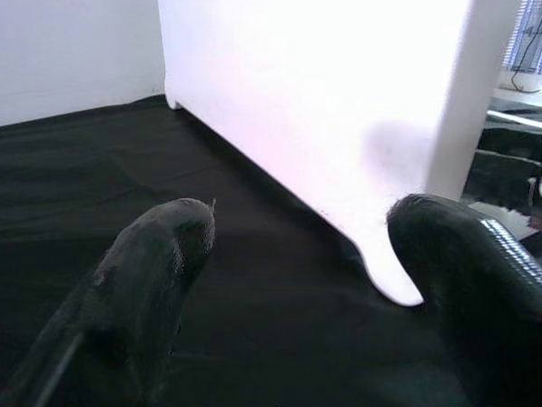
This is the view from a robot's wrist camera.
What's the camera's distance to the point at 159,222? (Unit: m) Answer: about 0.079 m
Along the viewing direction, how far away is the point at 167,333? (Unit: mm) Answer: about 73 mm
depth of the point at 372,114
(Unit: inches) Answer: about 8.7 in
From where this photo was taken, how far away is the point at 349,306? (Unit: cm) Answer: about 25.0 cm
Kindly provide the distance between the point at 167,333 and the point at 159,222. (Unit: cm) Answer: about 2.3 cm
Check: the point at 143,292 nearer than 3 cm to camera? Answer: nope
